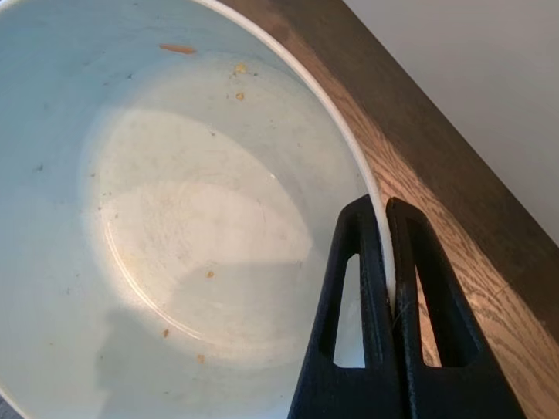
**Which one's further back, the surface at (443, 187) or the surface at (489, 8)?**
The surface at (443, 187) is deeper.

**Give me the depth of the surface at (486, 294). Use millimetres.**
653mm or so.

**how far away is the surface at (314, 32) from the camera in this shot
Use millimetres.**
That's 789mm.

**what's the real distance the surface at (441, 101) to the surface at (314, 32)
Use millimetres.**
281mm or so.

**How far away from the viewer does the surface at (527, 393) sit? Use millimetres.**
About 615mm.

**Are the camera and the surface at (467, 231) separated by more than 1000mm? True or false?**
false

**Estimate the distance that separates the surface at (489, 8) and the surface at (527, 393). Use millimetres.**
I'd say 490mm.

